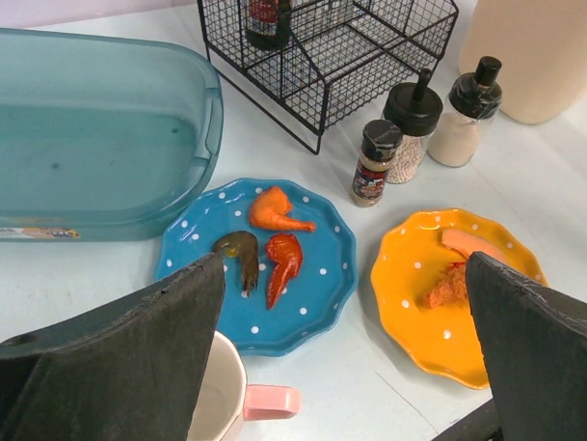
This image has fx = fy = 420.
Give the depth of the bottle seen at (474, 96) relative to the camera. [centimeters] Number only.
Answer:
47.1
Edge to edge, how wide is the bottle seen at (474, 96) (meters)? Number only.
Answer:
0.059
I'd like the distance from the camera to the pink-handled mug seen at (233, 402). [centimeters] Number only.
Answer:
26.3
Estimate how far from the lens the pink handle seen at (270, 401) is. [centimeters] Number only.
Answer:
27.4
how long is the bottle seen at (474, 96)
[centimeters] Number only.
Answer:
14.5
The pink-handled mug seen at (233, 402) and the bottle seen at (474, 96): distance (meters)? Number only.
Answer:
0.392
